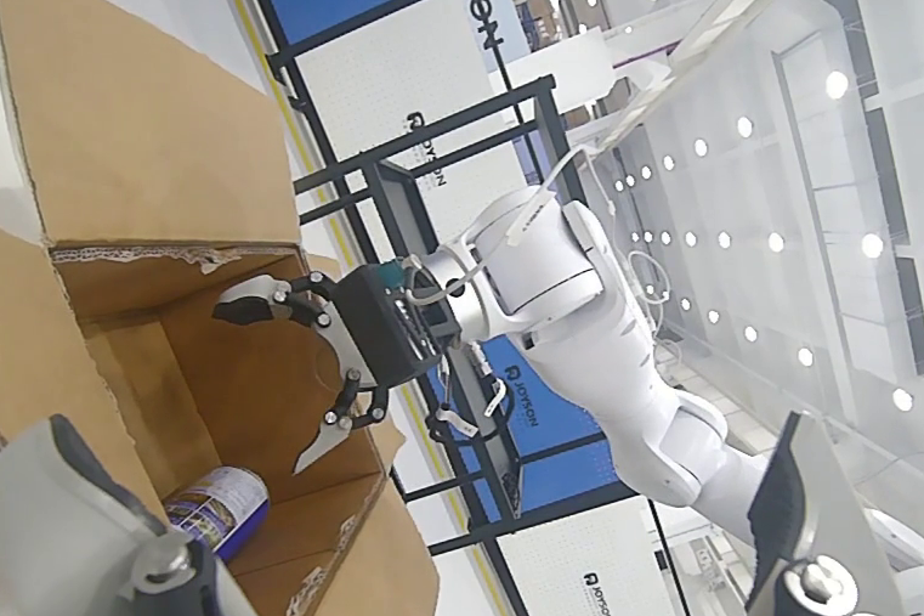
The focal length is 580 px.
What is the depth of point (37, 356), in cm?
18.2
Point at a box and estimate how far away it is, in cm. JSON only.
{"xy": [372, 602], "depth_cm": 42.2}
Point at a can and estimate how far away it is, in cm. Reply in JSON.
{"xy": [217, 509], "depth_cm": 43.8}
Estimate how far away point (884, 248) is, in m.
4.837
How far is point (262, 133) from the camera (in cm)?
45.3
